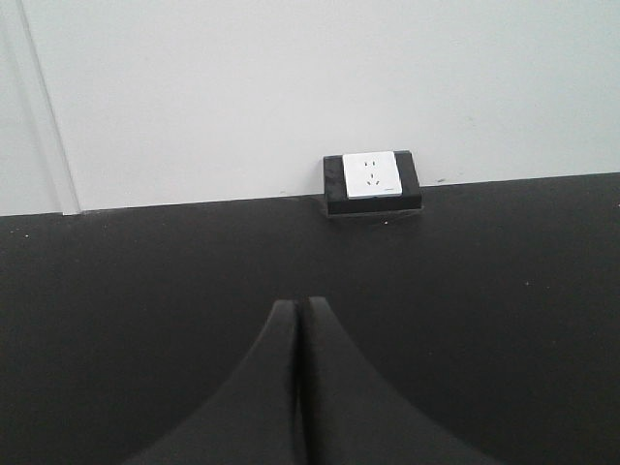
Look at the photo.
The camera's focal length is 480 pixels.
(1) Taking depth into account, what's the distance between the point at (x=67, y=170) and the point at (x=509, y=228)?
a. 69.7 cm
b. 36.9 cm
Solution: a.
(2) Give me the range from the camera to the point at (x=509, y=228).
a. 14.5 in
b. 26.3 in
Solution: b.
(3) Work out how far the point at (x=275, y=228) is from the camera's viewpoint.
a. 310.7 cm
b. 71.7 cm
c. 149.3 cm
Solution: b.
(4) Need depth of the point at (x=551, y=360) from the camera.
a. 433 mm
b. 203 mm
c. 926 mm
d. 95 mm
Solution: a.
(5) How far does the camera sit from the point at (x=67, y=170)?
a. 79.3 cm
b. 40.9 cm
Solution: a.
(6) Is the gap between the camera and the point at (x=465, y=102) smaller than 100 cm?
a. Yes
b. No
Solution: a.
